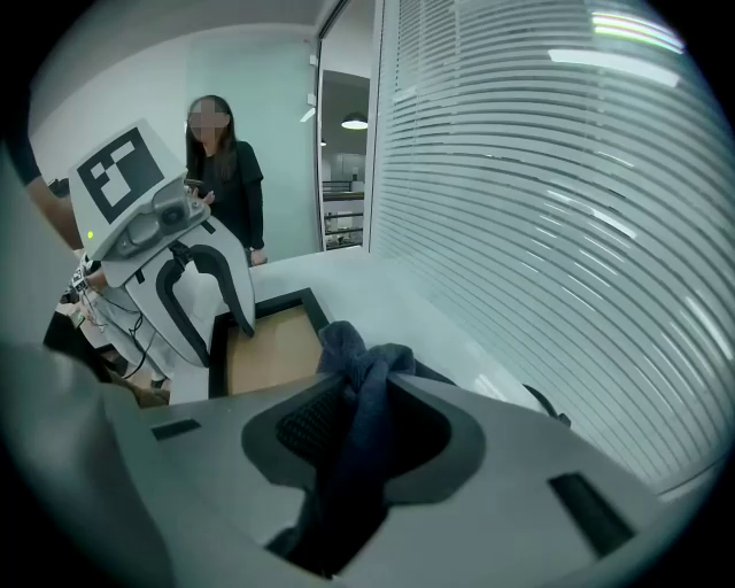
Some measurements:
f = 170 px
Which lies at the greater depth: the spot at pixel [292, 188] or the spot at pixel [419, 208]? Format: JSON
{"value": "spot at pixel [292, 188]"}
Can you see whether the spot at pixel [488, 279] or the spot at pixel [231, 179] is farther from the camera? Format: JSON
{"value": "spot at pixel [231, 179]"}
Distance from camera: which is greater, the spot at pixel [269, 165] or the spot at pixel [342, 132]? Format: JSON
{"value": "spot at pixel [342, 132]"}
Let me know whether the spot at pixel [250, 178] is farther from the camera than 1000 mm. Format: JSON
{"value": false}
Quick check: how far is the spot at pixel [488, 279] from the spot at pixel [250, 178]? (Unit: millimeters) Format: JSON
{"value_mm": 1001}
